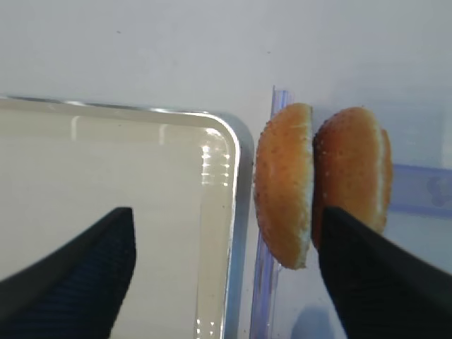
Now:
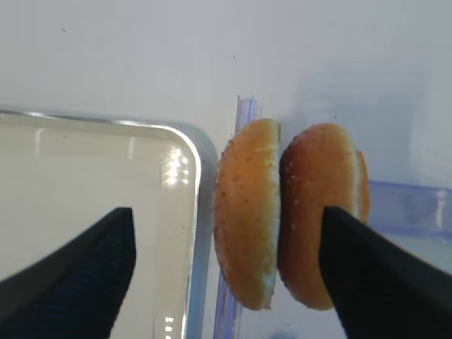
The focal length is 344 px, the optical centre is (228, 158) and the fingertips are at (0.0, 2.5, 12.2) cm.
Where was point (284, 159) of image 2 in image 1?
[316, 139]
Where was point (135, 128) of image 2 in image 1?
[175, 116]
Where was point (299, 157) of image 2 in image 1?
[329, 136]
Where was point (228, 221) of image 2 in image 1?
[268, 186]
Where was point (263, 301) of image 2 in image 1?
[299, 257]
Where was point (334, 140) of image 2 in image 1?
[361, 120]
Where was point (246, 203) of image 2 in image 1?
[284, 169]
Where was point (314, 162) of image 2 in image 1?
[343, 138]
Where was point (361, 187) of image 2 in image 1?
[385, 159]
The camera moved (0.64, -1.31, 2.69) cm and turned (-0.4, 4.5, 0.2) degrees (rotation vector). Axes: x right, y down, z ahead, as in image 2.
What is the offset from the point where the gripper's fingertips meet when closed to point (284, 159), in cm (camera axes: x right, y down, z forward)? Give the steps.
Match in image 1: (316, 139)
Lens distortion: small
With the camera's turn undone = (316, 139) rotated by (0.4, -4.5, -0.2) degrees = (288, 137)
Shift in y = 137 - 159 = -22 px
Pixels from centre = 137 - 158 = -21 px
Depth = (focal length * move down - pixels from centre * move ahead) / shift = (344 * (-1.31) - (-21) * 2.69) / (-22) = (-450.64 - (-56.49)) / (-22) = -394.15 / (-22) = 17.9 cm
Right of the camera = (x - centre x) * depth / focal length = (284 - 228) * 17.9 / 344 = 2.9 cm
Down from the camera = (y - centre y) * depth / focal length = (159 - 158) * 17.9 / 344 = 0.1 cm
From the fingertips = (right, down, depth) - fingertips = (2.9, 0.1, 17.9) - (0.0, 2.5, 12.2) = (2.9, -2.4, 5.7) cm
Between the fingers? no
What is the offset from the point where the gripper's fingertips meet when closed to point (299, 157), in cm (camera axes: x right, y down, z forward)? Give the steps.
Match in image 1: (329, 136)
Lens distortion: small
With the camera's turn undone = (329, 136) rotated by (0.4, -4.5, -0.2) degrees = (300, 134)
Shift in y = 134 - 157 = -23 px
Pixels from centre = 134 - 158 = -24 px
Depth = (focal length * move down - pixels from centre * move ahead) / shift = (344 * (-1.31) - (-24) * 2.69) / (-23) = (-450.64 - (-64.56)) / (-23) = -386.08 / (-23) = 16.8 cm
Right of the camera = (x - centre x) * depth / focal length = (299 - 228) * 16.8 / 344 = 3.5 cm
Down from the camera = (y - centre y) * depth / focal length = (157 - 158) * 16.8 / 344 = 0.0 cm
From the fingertips = (right, down, depth) - fingertips = (3.5, 0.0, 16.8) - (0.0, 2.5, 12.2) = (3.5, -2.5, 4.6) cm
Between the fingers? no
